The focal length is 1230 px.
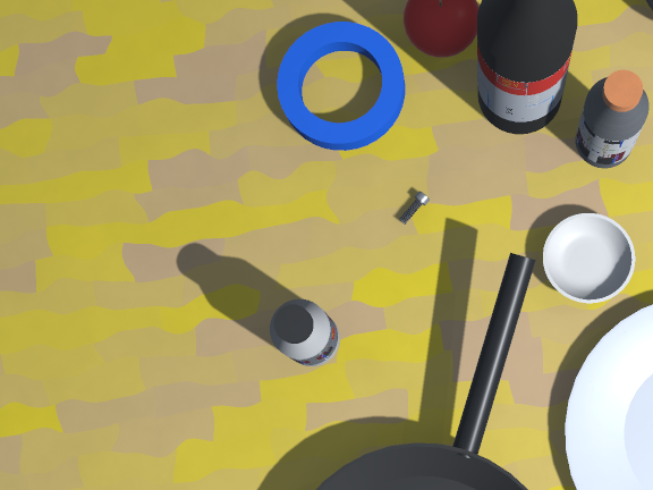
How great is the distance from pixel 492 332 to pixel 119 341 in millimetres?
337

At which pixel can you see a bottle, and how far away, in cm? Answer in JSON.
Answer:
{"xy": [304, 332], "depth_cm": 97.5}

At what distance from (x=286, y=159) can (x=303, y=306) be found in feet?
0.59

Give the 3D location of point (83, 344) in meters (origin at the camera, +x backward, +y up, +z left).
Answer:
(-1.116, -0.089, 0.217)

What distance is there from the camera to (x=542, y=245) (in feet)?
3.55

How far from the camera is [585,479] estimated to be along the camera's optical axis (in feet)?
3.36

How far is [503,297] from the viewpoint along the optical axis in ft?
3.31

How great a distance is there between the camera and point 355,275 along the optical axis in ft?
3.60

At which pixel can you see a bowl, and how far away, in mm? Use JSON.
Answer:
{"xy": [588, 258], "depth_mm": 1070}

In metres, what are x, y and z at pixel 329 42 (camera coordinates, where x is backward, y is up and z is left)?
(-1.114, 0.183, -0.003)

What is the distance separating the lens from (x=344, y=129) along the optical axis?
1.10 m

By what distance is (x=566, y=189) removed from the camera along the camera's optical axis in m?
1.09

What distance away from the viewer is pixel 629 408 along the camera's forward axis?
104.3cm

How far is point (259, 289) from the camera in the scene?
1.10m
